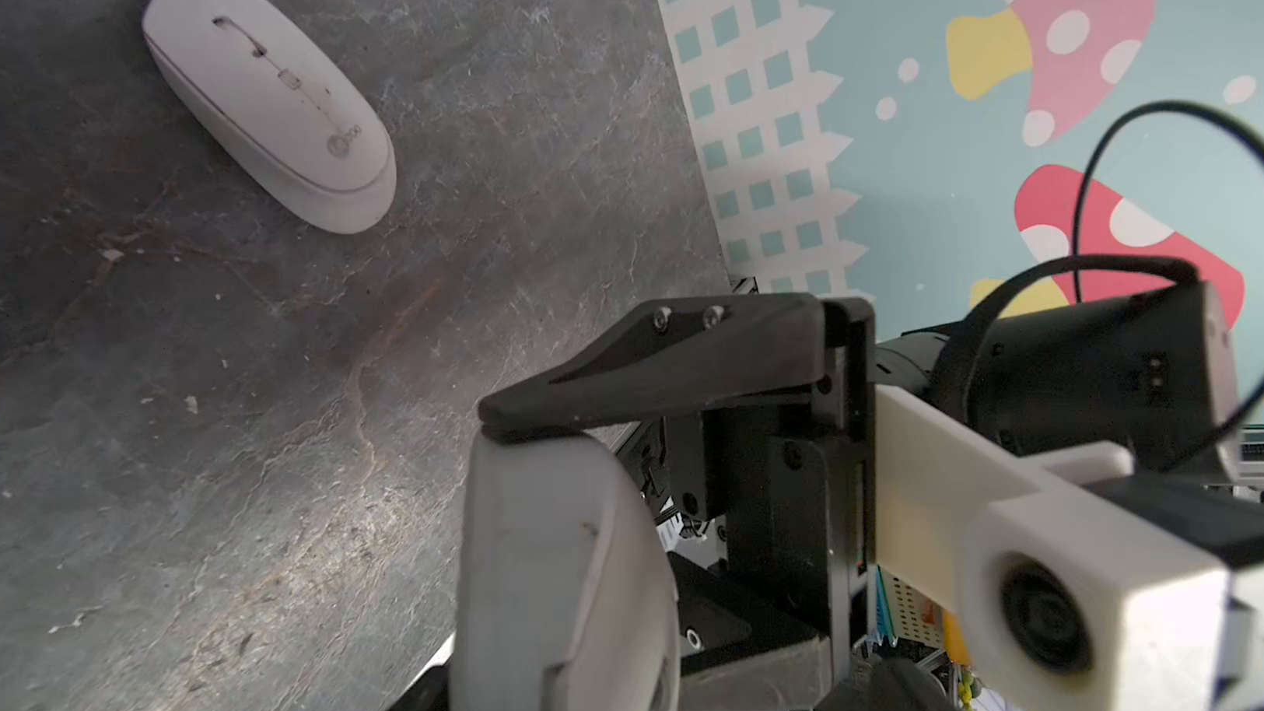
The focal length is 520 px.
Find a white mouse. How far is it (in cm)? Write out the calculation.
Pixel: (270, 103)
Edges: (223, 147), (322, 52)
Size in pixels = sqrt((322 - 223)**2 + (147 - 52)**2) = 137 px
True size ~ 5.7 cm
Depth = focal length * true size / size in pixels = 520 * 5.7 / 137 = 21.6 cm
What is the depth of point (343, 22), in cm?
26.3
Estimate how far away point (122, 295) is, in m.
0.19
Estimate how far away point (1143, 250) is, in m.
0.52
